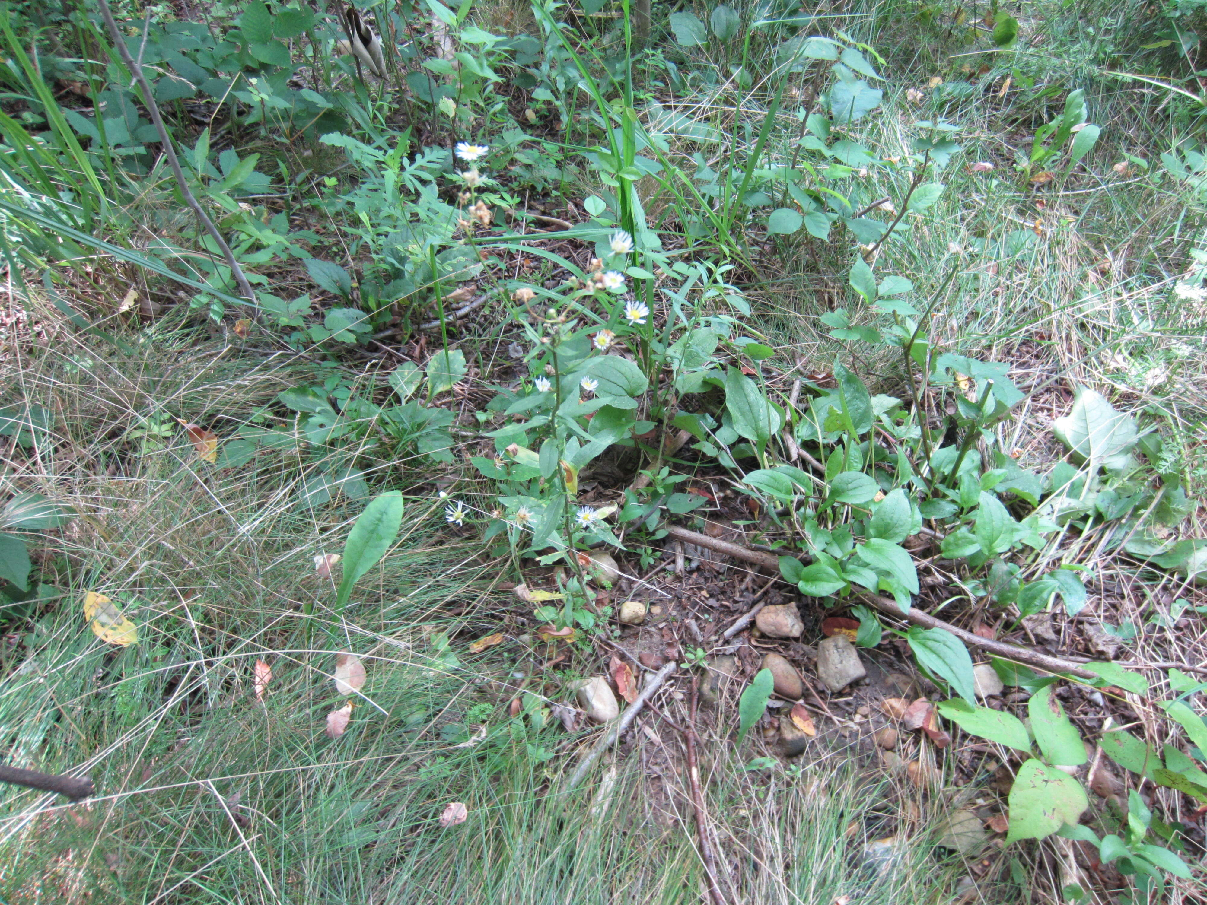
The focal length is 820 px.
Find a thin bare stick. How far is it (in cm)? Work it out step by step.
Position in the image: (898, 613)
Opposite edges: (670, 530), (1094, 675)
Apparent size = √((1094 − 670)² + (675 − 530)²) = 448 px
Real size ≈ 35.9 cm
Distance = focal length × real size / apparent size = 820 × 35.9 / 448 = 65.7 cm
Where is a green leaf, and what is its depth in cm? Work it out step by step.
Position in the image: (368, 541)
Opposite edges: (336, 610), (396, 490)
Apparent size = √((396 − 336)² + (610 − 490)²) = 134 px
Real size ≈ 10.0 cm
Distance = focal length × real size / apparent size = 820 × 10.0 / 134 = 61.2 cm
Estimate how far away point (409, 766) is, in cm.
58.8
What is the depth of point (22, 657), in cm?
61.1
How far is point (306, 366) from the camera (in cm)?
80.2
